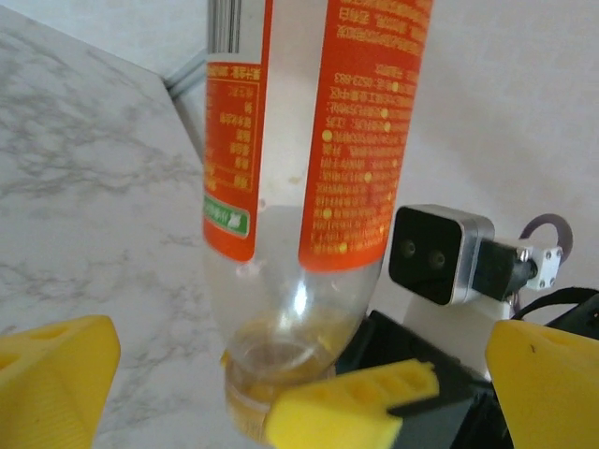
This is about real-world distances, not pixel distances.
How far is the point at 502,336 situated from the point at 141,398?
1.232 ft

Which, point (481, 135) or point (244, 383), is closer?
point (244, 383)

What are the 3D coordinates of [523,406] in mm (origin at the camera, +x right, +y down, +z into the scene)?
(50, 41, 80)

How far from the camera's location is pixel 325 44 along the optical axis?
0.075 metres

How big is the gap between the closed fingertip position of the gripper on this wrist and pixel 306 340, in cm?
1.3

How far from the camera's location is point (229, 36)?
0.263ft

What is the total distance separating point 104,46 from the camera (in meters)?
0.584

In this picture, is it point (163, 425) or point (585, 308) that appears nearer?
point (585, 308)

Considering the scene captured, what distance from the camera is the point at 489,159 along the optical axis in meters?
0.578

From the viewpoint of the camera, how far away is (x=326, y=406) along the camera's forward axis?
0.362 ft

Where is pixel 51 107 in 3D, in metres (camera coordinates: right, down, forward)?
(-0.300, -0.141, 0.441)

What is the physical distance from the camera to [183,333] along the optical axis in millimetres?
455

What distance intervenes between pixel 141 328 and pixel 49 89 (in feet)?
1.042

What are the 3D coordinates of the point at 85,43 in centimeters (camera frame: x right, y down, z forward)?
(-32.7, -27.6, 55.8)

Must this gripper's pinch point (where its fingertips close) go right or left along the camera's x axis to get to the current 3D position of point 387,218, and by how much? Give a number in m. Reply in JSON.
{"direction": "right", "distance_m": 0.024}

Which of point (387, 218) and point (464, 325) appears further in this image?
point (464, 325)

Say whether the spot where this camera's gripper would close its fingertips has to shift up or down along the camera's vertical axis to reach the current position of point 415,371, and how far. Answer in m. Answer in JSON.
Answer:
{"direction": "down", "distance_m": 0.026}

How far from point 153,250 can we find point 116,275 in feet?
0.240

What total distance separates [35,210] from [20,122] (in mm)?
109

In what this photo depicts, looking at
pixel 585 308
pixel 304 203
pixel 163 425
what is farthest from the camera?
pixel 163 425

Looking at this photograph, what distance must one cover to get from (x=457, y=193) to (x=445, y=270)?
485 mm

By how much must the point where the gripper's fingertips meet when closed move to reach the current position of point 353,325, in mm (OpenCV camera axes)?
(16, 2, 18)

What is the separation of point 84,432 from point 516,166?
633mm

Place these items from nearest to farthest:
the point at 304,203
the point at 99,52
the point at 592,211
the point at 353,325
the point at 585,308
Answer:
the point at 304,203
the point at 353,325
the point at 585,308
the point at 592,211
the point at 99,52

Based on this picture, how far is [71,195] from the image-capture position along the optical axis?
407 millimetres

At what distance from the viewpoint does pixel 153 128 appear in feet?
2.004

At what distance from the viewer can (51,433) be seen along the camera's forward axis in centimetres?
7.3
